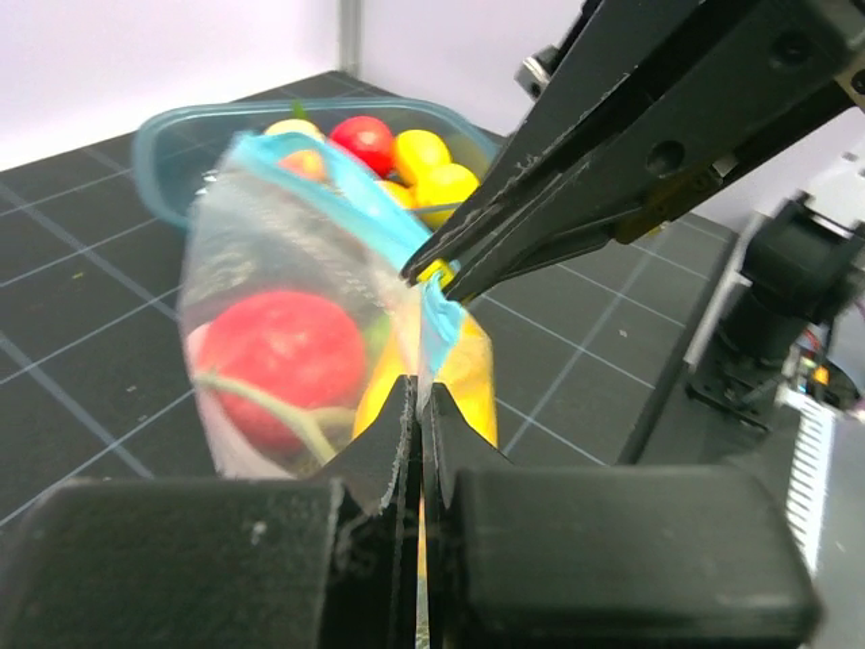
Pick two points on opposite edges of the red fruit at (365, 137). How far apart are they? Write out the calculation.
True size ≈ 6.6 cm
Edges: (344, 122), (392, 157)
Size in the image = √((392 − 344)² + (157 − 122)²) = 59 px
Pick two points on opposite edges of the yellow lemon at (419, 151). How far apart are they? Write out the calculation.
True size ≈ 6.3 cm
Edges: (395, 166), (440, 138)
Size in the image = √((440 − 395)² + (166 − 138)²) = 53 px
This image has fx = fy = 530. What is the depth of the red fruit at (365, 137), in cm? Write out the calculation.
Distance = focal length × true size / size in the image = 530 × 6.6 / 59 = 59.3 cm
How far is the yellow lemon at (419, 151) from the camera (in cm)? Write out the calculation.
Distance = focal length × true size / size in the image = 530 × 6.3 / 53 = 63.0 cm
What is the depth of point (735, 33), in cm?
11.5
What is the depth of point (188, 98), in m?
0.743
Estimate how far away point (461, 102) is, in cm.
87.8
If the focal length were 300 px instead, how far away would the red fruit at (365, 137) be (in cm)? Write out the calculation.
Distance = focal length × true size / size in the image = 300 × 6.6 / 59 = 33.6 cm
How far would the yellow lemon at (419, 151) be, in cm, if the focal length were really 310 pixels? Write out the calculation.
Distance = focal length × true size / size in the image = 310 × 6.3 / 53 = 36.8 cm
